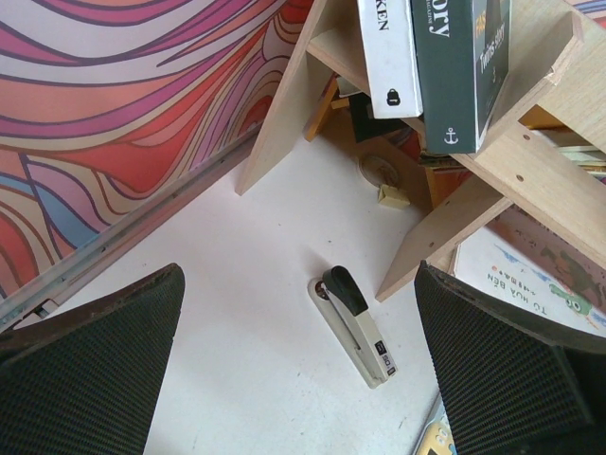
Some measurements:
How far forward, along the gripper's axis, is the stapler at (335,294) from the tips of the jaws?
14.6 cm
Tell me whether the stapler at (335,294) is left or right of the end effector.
right
